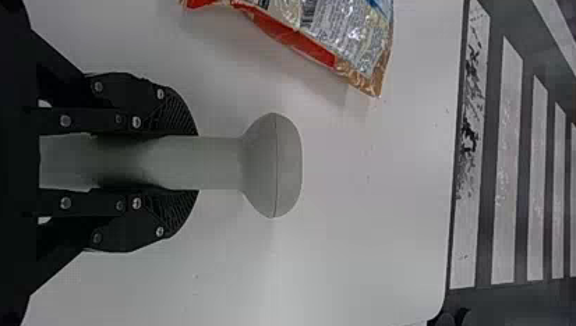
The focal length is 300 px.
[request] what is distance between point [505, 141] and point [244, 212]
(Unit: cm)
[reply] 320.3cm
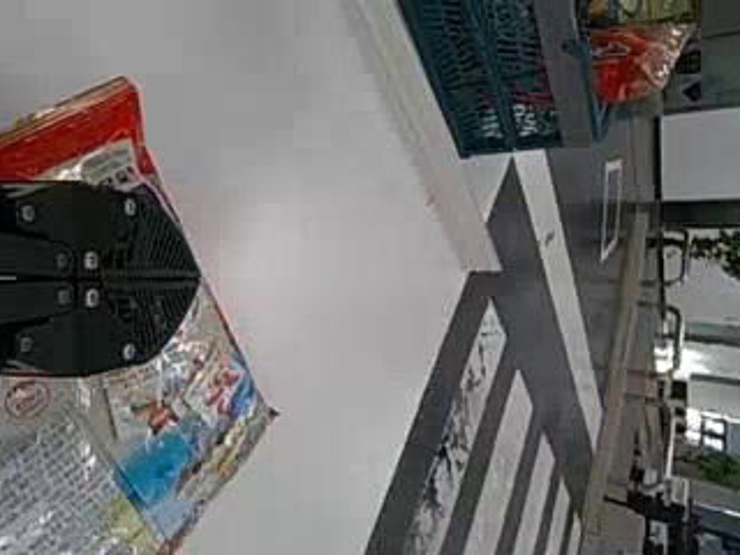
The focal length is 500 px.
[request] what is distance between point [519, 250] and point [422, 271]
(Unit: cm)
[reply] 283.0cm
